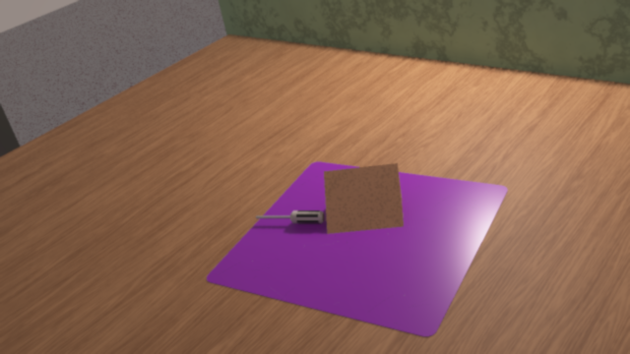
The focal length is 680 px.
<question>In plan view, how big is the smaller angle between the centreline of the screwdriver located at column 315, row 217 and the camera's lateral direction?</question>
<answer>about 13 degrees</answer>
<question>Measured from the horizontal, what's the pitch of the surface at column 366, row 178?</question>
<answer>about 39 degrees</answer>
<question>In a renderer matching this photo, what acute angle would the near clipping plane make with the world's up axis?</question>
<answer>about 31 degrees</answer>
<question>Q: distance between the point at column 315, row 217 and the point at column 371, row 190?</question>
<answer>about 3 inches</answer>
